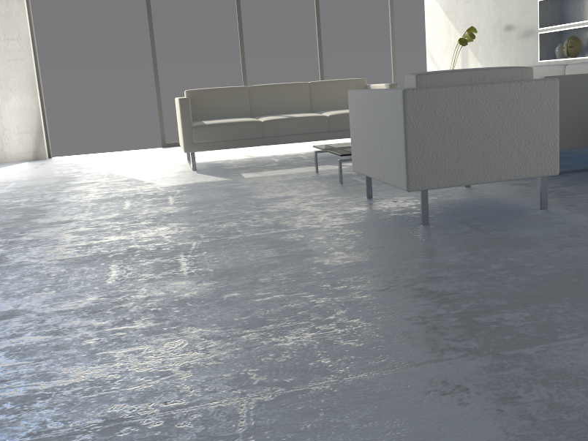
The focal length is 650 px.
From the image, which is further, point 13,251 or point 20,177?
point 20,177

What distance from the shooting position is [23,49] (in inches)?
279

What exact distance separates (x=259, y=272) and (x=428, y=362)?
36.9 inches

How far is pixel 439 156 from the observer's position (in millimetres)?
2759

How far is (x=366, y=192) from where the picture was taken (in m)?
3.54

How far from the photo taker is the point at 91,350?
1.72 m

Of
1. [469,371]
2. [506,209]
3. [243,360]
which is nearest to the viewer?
[469,371]

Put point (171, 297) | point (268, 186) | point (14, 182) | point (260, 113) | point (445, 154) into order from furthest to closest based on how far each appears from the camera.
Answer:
point (260, 113) > point (14, 182) > point (268, 186) > point (445, 154) > point (171, 297)

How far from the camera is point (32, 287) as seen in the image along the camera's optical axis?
2354mm

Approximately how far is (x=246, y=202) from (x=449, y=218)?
125cm

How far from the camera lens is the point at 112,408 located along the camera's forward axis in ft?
4.59

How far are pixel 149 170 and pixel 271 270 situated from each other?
11.6 ft

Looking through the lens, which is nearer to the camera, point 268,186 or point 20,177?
point 268,186

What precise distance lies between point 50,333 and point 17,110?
5.98 m

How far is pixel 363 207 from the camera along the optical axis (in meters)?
3.31

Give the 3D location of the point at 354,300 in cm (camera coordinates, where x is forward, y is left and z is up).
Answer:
(193, -18, -24)

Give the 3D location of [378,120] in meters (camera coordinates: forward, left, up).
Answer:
(3.01, -0.40, 0.47)

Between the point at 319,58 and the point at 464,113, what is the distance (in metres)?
5.42

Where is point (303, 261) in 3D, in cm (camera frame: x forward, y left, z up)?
(240, -4, -15)

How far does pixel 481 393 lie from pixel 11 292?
1.69m

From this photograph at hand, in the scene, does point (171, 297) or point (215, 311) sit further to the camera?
point (171, 297)

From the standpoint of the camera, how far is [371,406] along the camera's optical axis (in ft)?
4.29

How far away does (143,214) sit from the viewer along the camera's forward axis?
11.7 ft
